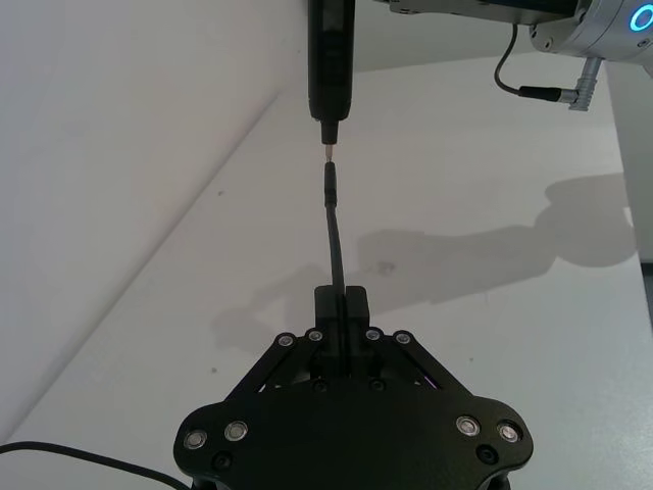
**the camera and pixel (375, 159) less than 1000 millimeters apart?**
Yes

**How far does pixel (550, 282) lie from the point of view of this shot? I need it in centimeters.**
34.4 centimeters

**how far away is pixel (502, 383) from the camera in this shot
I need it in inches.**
11.1 inches

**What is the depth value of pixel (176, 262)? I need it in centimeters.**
48.1 centimeters

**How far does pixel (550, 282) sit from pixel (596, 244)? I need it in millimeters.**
72 millimeters

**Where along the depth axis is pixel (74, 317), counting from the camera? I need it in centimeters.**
43.2 centimeters

